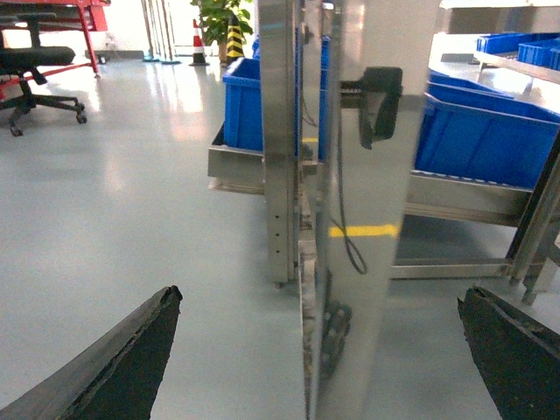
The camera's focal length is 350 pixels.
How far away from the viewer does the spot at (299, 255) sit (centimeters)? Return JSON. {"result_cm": 77.2}
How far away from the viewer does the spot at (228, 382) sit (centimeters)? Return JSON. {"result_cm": 69.8}
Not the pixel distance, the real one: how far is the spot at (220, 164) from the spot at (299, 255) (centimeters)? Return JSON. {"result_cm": 27.4}
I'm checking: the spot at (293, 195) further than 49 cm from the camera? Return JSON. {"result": true}
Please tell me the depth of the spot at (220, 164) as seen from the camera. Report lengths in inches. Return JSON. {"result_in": 31.7}
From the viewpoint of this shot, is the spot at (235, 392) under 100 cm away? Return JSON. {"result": true}
